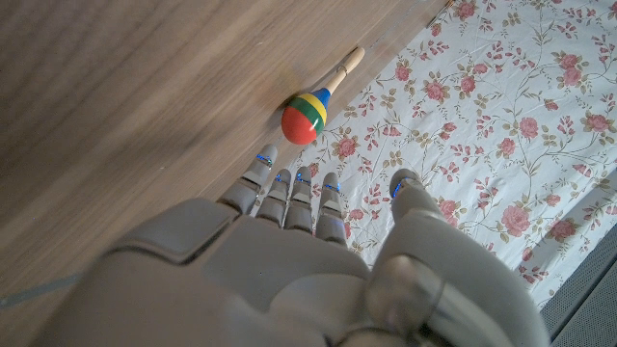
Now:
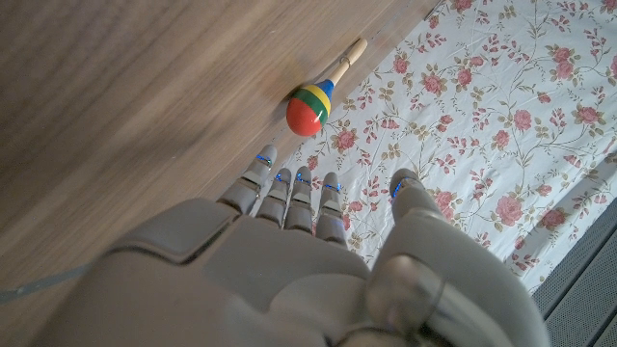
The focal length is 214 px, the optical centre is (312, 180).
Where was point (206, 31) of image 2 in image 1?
[187, 44]
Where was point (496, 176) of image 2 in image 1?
[501, 185]
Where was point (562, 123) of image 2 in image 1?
[571, 131]
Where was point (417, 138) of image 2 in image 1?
[420, 145]
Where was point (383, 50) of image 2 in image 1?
[384, 58]
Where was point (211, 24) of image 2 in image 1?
[191, 37]
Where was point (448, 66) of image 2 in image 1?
[451, 74]
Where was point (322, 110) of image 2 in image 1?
[317, 119]
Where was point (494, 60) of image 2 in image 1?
[498, 67]
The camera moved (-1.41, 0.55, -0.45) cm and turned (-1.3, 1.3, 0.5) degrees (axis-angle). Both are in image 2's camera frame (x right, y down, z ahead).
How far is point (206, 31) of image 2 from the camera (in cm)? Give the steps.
Match in image 1: (187, 44)
Lens distortion: small, but non-square pixels can throw off triangulation
Depth ≈ 12.4 cm
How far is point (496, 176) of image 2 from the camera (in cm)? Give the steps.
Match in image 1: (501, 185)
Lens distortion: small
Corrected for the turn = (501, 185) rotated by (1.3, -1.3, -0.5) degrees = (493, 178)
Disparity in x = 493 − 496 = -3 px, too small to triangulate
Depth ≈ 68.7 cm
